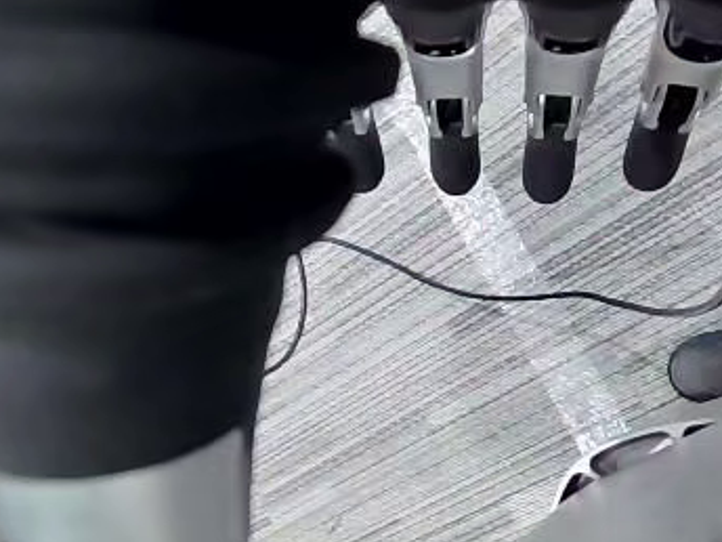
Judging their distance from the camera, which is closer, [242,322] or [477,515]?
[242,322]

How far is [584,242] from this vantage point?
597 millimetres

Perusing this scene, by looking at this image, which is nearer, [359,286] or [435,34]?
[435,34]

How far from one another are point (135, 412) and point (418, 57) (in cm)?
10.7

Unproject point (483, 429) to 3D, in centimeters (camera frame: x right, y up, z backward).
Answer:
(12.8, -16.5, -64.6)

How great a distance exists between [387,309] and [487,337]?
11.7 centimetres

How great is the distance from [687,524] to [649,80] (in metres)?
0.094

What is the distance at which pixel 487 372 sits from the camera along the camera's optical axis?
0.643m

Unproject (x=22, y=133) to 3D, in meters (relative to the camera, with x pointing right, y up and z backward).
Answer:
(-0.024, 0.010, -0.049)

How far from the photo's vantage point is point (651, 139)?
0.529 ft

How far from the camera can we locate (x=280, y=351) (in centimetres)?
76.2

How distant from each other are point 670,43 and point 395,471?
63.5 cm

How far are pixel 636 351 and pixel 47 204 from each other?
0.600 metres

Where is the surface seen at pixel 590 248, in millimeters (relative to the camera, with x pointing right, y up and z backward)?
(223, 22, -594)

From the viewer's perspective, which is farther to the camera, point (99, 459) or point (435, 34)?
point (435, 34)

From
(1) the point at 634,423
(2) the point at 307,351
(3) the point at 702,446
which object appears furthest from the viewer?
(2) the point at 307,351

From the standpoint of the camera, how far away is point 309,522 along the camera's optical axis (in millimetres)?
751

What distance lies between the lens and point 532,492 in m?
0.626

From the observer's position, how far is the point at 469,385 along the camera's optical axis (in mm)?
654

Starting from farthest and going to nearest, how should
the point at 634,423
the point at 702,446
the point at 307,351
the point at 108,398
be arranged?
the point at 307,351 > the point at 634,423 > the point at 702,446 > the point at 108,398

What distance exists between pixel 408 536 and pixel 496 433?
16.1 cm

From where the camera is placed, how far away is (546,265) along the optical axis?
61.6 centimetres

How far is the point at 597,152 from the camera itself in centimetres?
59.3
